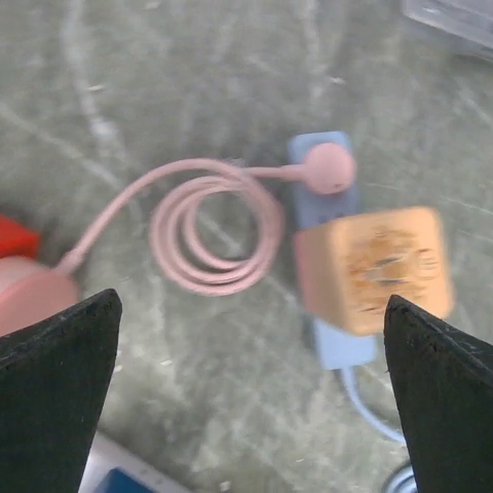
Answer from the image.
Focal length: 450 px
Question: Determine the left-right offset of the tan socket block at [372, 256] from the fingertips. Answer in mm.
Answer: Right by 53 millimetres.

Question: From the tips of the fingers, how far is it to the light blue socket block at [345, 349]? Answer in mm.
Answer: 195 millimetres.

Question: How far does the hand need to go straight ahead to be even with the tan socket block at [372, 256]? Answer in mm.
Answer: 47 millimetres.

